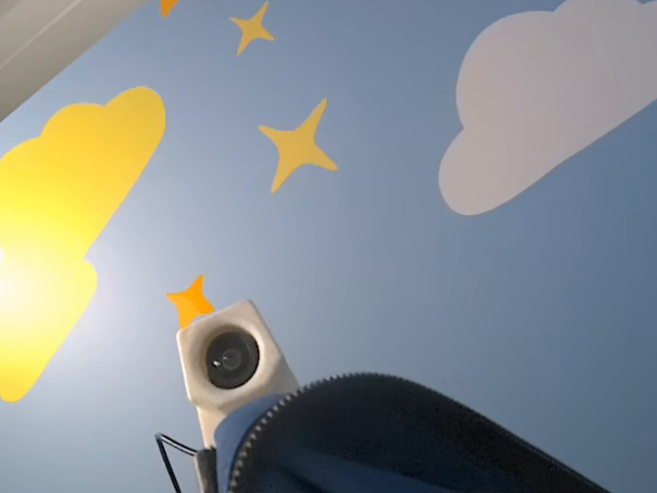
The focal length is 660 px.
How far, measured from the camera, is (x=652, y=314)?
0.749 metres

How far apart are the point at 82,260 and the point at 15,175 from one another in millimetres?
138

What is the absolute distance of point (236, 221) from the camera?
0.774m

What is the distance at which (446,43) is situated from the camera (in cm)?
79.0

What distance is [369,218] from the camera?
77.0 centimetres

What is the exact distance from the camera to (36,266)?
0.775m

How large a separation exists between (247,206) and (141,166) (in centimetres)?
13.9

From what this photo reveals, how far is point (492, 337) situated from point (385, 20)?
35.3 centimetres

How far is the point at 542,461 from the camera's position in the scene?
11.6 cm

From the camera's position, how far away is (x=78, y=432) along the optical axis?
0.750 m

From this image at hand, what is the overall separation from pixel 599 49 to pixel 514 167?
0.469 ft

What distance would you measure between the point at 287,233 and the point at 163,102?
0.698 ft

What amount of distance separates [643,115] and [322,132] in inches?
13.13

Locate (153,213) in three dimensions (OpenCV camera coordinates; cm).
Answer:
(-21.3, -3.7, 77.8)

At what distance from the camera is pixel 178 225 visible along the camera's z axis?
2.546 ft

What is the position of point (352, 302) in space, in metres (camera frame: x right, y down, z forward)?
(0.021, 0.061, 0.760)

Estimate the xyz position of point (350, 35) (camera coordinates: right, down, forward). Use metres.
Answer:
(0.017, -0.222, 0.795)

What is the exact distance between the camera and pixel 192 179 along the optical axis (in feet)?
2.564
